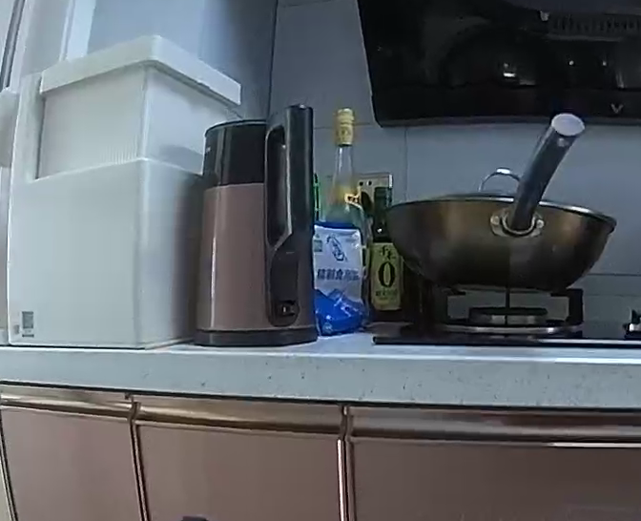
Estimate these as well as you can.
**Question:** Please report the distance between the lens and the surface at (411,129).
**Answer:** Approx. 112.5 cm.

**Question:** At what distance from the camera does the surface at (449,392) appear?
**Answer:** Approx. 51.4 cm.

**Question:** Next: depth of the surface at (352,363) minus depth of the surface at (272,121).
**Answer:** Approx. -9.4 cm.

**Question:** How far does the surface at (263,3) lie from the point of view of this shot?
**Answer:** Approx. 115.8 cm.

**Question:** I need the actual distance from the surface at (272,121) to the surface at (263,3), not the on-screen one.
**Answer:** Approx. 65.5 cm.

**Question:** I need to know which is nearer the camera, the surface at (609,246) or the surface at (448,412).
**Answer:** The surface at (448,412).

